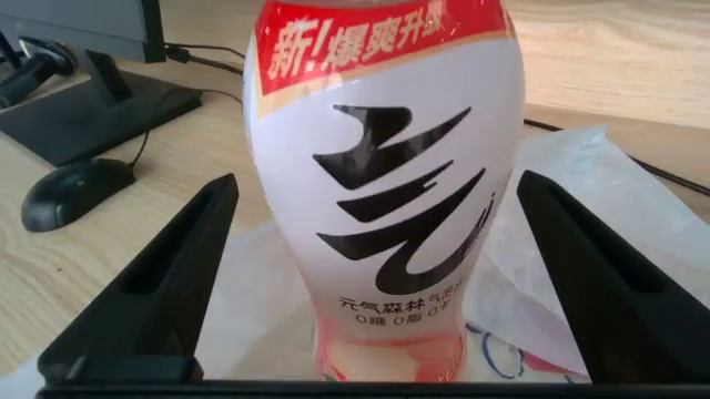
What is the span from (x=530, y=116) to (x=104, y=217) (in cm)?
38.0

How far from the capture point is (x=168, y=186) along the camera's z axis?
0.299 metres

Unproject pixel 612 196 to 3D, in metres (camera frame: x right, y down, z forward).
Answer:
(0.104, -0.002, 0.145)

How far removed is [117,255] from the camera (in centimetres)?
24.6

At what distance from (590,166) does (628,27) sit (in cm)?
22.5

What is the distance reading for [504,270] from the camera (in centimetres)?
16.6

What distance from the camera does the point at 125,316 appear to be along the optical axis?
0.229ft

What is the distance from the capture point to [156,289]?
0.082 m

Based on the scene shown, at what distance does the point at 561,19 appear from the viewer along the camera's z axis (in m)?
0.315

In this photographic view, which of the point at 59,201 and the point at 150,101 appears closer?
the point at 59,201

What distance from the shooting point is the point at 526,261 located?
163 mm

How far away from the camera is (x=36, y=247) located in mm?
260

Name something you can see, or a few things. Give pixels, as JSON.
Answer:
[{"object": "bottle", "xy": [382, 190]}]

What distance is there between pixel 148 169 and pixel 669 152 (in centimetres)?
42.6

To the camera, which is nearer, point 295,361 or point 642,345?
point 642,345

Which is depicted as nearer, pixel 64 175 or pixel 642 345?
pixel 642 345

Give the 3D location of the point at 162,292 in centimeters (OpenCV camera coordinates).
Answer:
(-4.0, 1.9, 7.6)

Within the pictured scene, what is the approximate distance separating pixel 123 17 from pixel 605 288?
1.092 feet
